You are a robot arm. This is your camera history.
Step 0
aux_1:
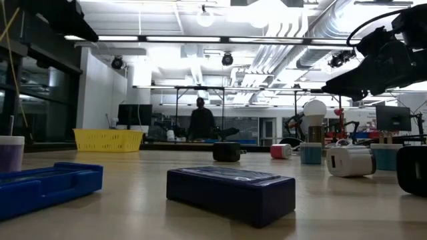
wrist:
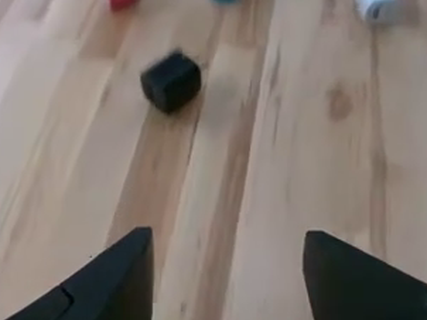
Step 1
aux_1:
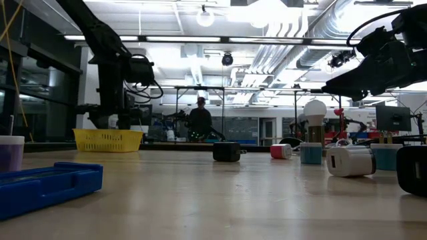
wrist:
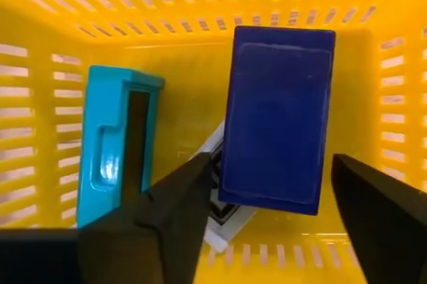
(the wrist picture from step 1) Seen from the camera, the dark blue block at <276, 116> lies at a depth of 94mm.
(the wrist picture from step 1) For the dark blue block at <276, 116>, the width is 31mm.
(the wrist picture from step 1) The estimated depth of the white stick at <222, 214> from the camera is 120mm.
